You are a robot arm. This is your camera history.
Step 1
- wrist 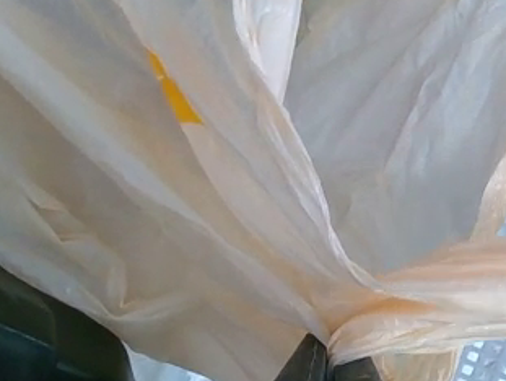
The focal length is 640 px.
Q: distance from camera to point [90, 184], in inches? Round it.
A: 6
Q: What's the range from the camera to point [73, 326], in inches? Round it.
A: 6
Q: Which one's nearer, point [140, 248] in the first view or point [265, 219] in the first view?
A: point [265, 219] in the first view
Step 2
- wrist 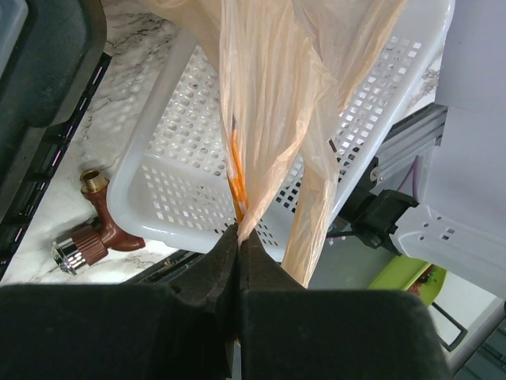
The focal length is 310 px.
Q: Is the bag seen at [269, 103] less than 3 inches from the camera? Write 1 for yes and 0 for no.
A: 0
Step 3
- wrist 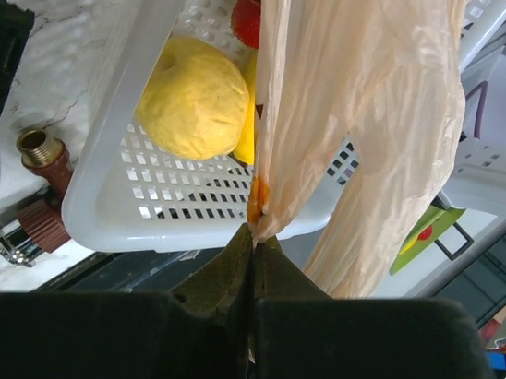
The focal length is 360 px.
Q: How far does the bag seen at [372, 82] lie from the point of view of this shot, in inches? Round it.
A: 5
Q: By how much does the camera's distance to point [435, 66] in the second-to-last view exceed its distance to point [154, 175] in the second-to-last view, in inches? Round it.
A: 10
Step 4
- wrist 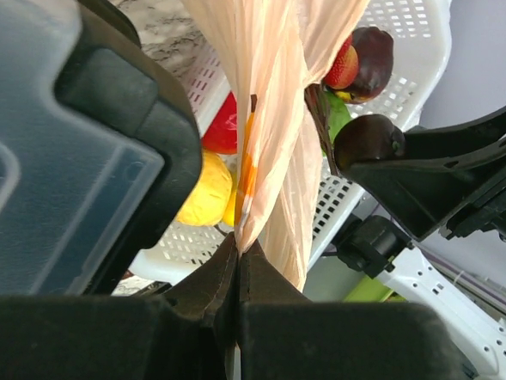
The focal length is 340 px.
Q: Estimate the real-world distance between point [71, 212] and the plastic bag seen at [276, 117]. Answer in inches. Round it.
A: 3
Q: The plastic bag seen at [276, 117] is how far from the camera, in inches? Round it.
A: 5
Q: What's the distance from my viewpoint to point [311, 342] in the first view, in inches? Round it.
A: 5
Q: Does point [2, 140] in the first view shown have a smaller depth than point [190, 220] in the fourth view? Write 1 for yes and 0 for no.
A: 1
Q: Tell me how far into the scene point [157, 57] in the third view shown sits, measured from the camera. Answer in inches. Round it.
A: 5
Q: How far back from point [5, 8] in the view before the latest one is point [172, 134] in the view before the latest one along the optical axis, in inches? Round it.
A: 5
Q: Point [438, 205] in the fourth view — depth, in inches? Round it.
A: 10
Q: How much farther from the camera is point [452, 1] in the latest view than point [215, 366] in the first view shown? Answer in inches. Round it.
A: 16
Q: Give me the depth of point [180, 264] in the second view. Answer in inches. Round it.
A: 17
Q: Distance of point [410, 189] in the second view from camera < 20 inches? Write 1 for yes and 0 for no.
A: 0
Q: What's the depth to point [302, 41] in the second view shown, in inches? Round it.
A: 6
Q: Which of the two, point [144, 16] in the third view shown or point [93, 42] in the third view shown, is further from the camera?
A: point [93, 42] in the third view shown
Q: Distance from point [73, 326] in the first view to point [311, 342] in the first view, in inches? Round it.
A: 2
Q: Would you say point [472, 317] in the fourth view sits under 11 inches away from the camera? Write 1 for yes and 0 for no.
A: 0
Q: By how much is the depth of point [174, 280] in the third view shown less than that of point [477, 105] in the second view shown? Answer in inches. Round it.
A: 4
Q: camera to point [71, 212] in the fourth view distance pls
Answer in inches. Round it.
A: 3
